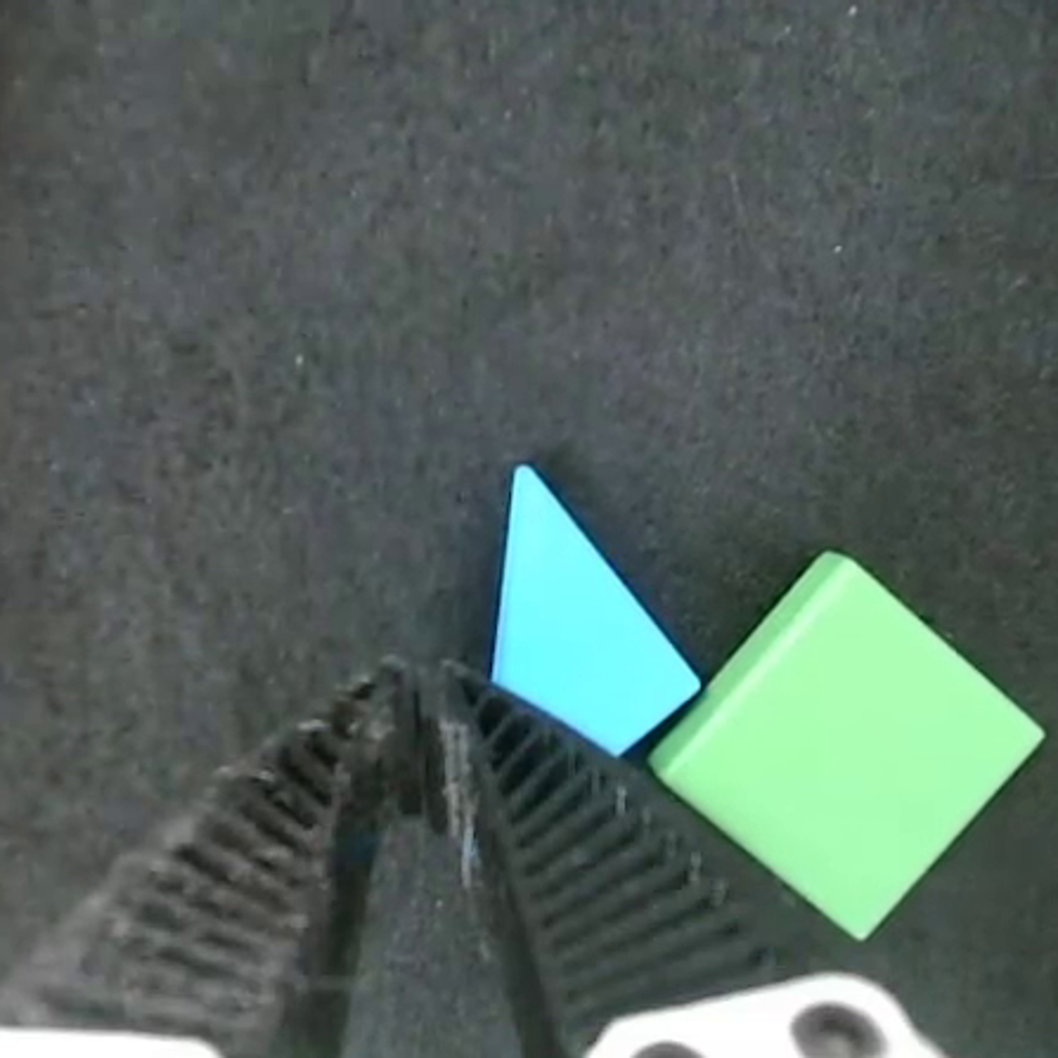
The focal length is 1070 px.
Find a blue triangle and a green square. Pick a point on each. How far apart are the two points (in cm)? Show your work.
Blue triangle: pixel (581, 649), depth ≈ 13.0 cm
Green square: pixel (848, 744), depth ≈ 13.4 cm
Difference across the image ≈ 3.6 cm
Depth difference = 13.4 − 13.0 = 0.4 cm
Total distance = √(difference across the image² + depth difference²) = √(3.6² + 0.4²) = 3.6 cm
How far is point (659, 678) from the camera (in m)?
0.131
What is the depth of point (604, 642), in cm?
13.0
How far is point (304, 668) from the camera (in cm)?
13.6
